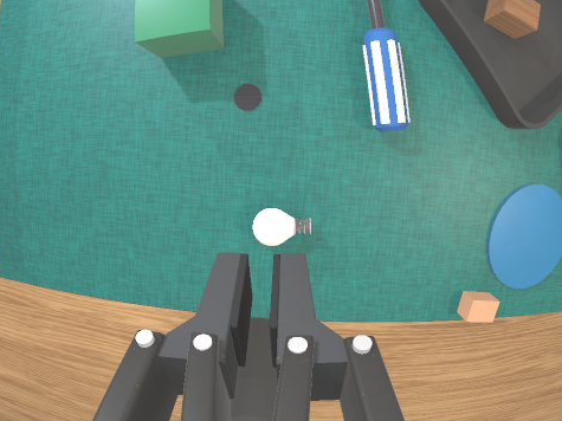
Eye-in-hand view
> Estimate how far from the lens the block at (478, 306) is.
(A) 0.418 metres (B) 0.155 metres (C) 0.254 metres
(C) 0.254 metres
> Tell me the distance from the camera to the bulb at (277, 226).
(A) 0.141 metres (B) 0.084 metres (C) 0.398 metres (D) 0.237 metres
(D) 0.237 metres
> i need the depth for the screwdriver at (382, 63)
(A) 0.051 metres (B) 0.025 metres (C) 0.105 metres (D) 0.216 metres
(D) 0.216 metres
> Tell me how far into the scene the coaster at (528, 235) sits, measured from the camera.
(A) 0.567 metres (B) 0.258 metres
(B) 0.258 metres
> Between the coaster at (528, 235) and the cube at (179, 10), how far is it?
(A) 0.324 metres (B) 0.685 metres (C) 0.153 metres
(A) 0.324 metres
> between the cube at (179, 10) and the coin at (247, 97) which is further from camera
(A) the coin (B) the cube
(A) the coin
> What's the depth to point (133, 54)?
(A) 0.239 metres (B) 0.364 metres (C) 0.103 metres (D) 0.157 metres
(A) 0.239 metres
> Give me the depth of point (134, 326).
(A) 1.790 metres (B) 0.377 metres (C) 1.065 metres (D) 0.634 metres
(C) 1.065 metres
